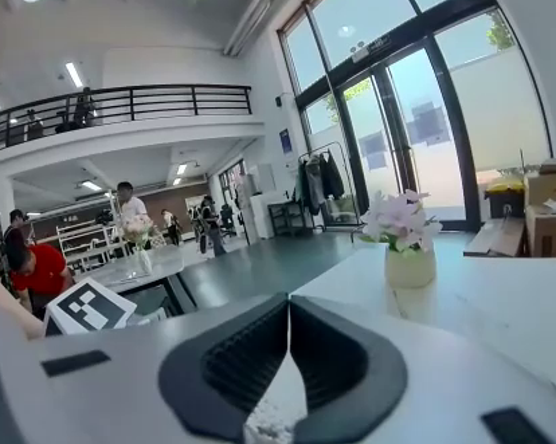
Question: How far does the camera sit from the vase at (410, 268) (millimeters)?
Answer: 345 millimeters from the camera.

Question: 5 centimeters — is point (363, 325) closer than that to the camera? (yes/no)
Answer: No

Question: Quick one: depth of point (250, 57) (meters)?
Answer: It's 3.743 meters away.

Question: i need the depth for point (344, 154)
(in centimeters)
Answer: Around 303.1 centimeters.

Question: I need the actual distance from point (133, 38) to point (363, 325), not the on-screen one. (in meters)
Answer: It's about 5.403 meters.

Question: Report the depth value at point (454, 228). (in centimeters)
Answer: Estimated at 199.4 centimeters.

